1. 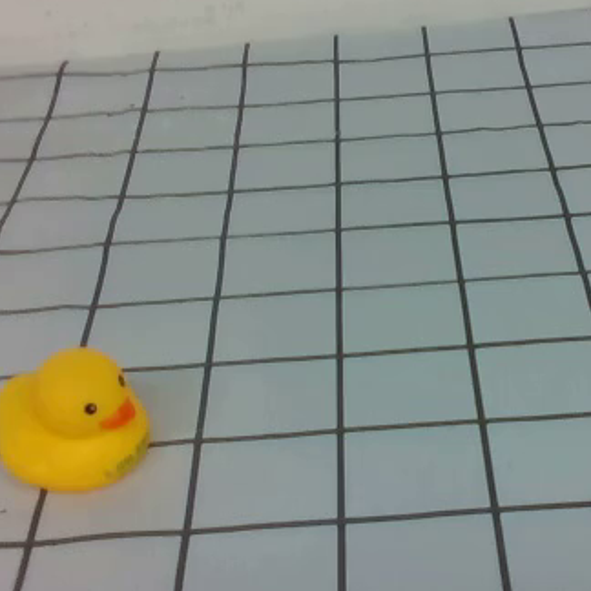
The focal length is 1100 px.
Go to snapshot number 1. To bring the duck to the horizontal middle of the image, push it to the right.
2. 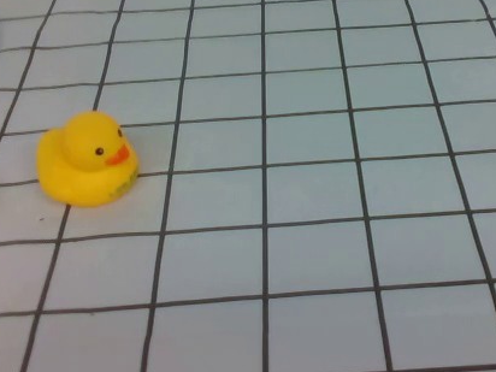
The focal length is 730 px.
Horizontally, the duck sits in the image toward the left.
